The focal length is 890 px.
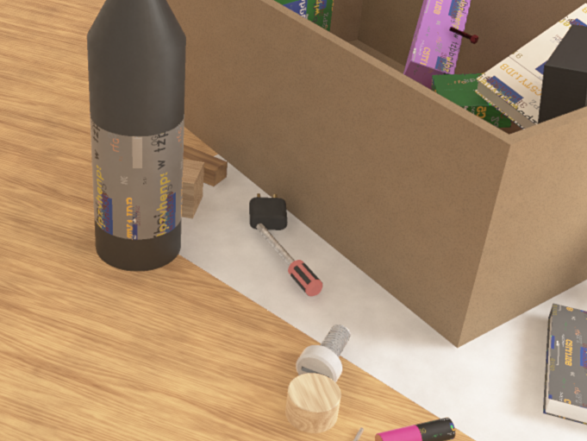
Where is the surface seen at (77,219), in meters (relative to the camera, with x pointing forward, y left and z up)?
(0.948, 0.233, 0.001)

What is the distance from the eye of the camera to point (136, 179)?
82.3 cm

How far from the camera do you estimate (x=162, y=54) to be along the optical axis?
76.1 centimetres

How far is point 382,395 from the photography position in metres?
0.777

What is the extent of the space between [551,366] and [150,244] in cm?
39.2

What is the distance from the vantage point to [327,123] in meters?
0.893

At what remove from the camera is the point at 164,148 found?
0.816 m

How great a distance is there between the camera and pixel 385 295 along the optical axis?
2.920 ft

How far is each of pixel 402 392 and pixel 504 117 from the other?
35.2 centimetres

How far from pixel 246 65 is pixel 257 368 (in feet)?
1.175

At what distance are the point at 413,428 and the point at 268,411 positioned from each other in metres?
0.121

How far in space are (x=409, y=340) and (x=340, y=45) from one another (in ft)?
0.942

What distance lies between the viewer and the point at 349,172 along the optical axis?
88.8cm

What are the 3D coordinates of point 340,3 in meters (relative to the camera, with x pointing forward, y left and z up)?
(1.345, -0.072, 0.329)

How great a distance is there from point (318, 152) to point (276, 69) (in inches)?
3.97

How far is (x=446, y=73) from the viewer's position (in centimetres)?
103.9

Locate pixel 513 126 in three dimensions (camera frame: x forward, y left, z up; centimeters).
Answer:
(113.3, -28.0, 12.0)

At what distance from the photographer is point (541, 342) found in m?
0.854
